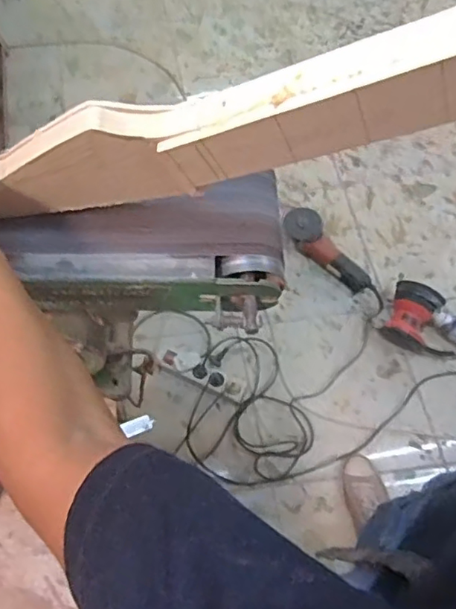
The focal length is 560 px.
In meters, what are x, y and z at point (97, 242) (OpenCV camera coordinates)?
(-0.113, -0.054, 0.463)

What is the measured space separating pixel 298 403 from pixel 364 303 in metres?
0.330

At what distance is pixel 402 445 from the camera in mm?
1412

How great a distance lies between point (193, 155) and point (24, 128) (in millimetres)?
1542

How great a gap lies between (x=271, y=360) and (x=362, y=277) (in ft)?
1.087

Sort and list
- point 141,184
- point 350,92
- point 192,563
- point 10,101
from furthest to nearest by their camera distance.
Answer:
1. point 10,101
2. point 141,184
3. point 350,92
4. point 192,563

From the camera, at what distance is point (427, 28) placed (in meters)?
0.319

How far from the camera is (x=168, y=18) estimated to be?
2.017 meters

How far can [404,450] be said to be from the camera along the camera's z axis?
55.36 inches

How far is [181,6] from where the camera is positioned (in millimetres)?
2008

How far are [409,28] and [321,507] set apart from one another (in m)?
1.169

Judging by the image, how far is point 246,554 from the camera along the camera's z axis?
0.654 ft

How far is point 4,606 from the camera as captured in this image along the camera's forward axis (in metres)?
0.573

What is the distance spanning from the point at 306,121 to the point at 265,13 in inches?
76.45

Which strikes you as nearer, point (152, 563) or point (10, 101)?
point (152, 563)

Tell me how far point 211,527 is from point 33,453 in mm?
99

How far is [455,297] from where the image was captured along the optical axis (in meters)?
1.578

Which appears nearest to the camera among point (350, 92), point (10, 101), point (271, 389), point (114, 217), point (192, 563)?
point (192, 563)

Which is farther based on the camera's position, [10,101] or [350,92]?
[10,101]

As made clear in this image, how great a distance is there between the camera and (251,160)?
1.256 ft

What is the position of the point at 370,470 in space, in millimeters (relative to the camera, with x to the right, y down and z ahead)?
(299, 362, 1335)

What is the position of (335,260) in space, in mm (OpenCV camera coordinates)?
(266, -121, 1550)

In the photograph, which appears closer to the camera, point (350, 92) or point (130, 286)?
point (350, 92)
